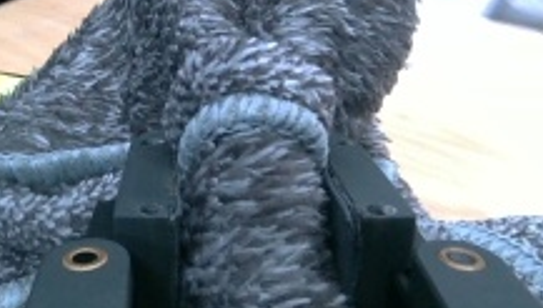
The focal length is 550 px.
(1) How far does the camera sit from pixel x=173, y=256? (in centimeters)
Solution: 8
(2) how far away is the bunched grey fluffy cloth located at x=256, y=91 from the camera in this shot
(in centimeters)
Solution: 9
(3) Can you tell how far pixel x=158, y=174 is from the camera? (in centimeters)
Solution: 9
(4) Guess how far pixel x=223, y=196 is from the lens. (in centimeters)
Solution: 9
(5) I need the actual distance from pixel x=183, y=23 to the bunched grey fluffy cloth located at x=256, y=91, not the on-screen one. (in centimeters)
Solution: 3
